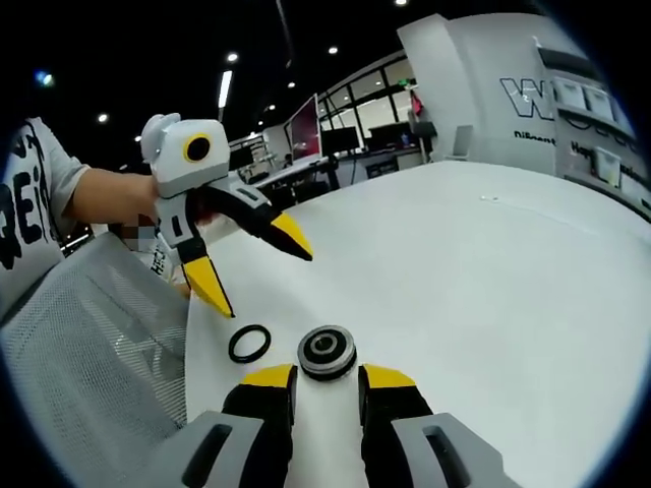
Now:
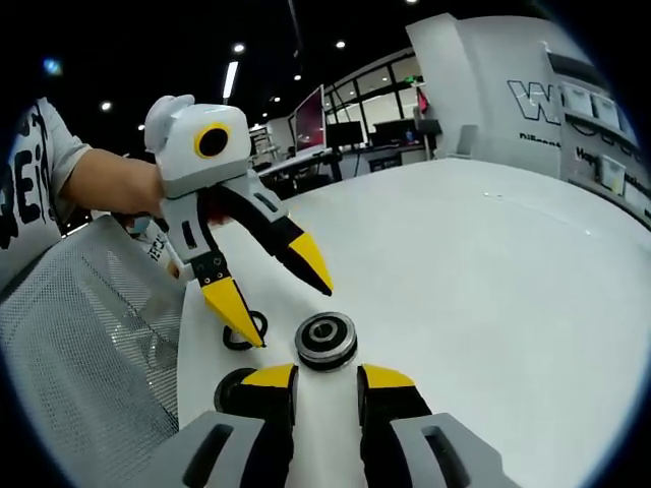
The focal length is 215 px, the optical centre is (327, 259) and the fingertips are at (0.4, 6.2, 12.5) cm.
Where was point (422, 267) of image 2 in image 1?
[419, 275]
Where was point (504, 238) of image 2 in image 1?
[500, 242]
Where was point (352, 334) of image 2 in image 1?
[351, 346]
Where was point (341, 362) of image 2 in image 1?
[342, 373]
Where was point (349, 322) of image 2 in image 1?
[348, 335]
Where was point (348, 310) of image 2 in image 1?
[346, 320]
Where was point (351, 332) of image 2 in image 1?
[350, 344]
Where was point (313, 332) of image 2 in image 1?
[314, 346]
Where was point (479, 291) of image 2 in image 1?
[475, 296]
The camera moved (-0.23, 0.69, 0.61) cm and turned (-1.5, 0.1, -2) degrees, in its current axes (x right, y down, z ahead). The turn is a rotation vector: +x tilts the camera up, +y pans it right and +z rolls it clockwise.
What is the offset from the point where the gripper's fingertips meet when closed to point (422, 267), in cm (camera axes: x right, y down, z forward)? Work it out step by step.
Match in image 1: (419, 275)
Lens distortion: small
Corrected for the turn = (419, 275) rotated by (1.5, -0.1, 2) degrees = (418, 273)
Shift in y = 273 - 267 = 6 px, too small to triangulate
Depth by eye ≈ 20.6 cm
Right of the camera ≈ 9.7 cm
Down from the camera ≈ 0.8 cm
From the fingertips = (right, down, depth) - fingertips = (9.7, 0.8, 20.6) - (0.4, 6.2, 12.5) = (9.3, -5.4, 8.1) cm
Between the fingers? no
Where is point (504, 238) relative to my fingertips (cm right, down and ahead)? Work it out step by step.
Match in image 1: (500, 242)
Lens distortion: too large to triangulate
Depth by eye ≈ 21.3 cm
Right of the camera ≈ 23.3 cm
Down from the camera ≈ -2.8 cm
From the fingertips = (right, down, depth) - fingertips = (23.3, -2.8, 21.3) - (0.4, 6.2, 12.5) = (22.9, -9.0, 8.8) cm
Between the fingers? no
